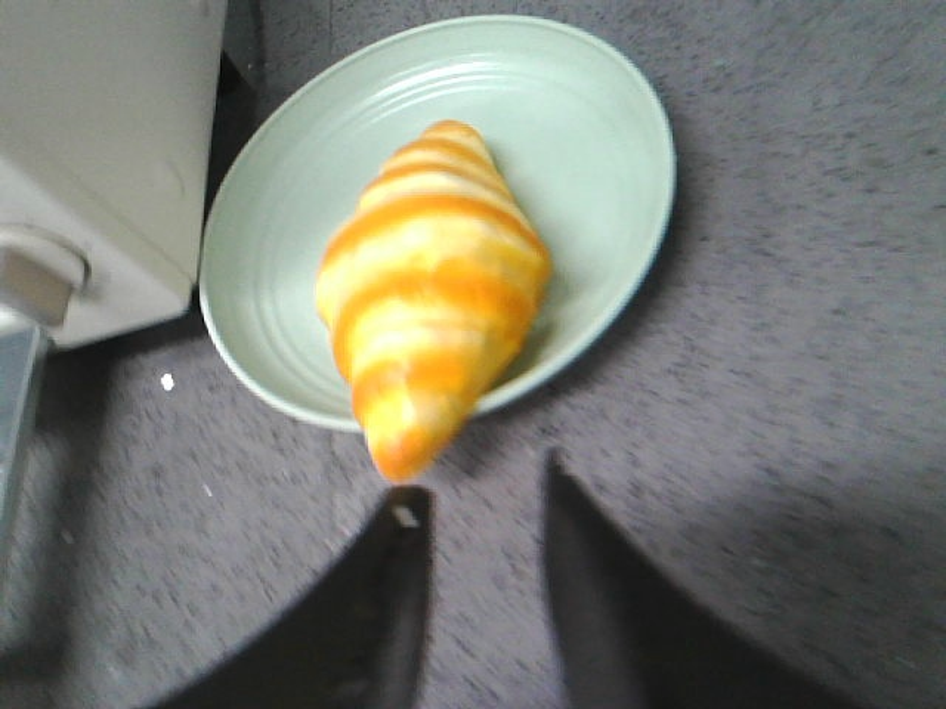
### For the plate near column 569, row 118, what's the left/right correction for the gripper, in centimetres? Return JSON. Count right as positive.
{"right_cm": 4}

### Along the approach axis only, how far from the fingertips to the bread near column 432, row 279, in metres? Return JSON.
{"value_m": 0.12}

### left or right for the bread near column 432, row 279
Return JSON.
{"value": "left"}

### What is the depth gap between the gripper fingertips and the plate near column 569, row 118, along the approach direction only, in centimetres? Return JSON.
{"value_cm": 22}

